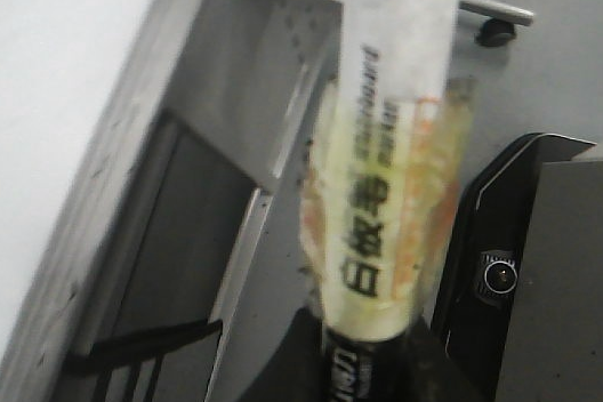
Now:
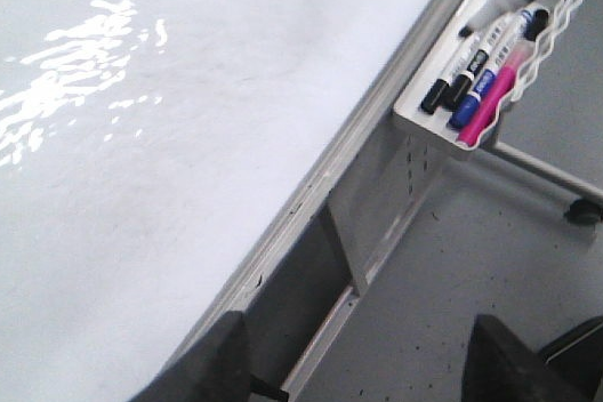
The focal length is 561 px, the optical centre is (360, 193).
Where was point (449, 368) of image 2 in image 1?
hidden
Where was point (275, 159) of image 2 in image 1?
[44, 99]
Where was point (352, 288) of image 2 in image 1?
[259, 189]
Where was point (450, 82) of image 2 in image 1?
out of view
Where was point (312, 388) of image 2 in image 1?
[257, 279]
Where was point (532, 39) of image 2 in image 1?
out of view
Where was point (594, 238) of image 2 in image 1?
[508, 57]
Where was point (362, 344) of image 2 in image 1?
[297, 223]
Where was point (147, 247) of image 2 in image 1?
out of view
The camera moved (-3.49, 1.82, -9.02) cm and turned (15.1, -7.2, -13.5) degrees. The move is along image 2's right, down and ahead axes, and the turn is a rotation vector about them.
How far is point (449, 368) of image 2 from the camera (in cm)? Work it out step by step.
Same point in image 1: hidden, so can't triangulate
Estimated depth ≈ 108.5 cm
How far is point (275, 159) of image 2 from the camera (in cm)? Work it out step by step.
Same point in image 1: (44, 99)
Lens distortion: small
Corrected for the turn = (44, 99) rotated by (-15.1, 7.2, 13.5) degrees = (148, 190)
Shift in x = 148 - 275 = -127 px
Pixels from centre = 148 - 360 = -212 px
Depth = (focal length · move right - pixels from centre · move ahead) / shift = (561 · (-3.49) - (-212) · (-9.02)) / (-127) = (-1957.89 - 1912.24) / (-127) = -3870.13 / (-127) = 30.5 cm
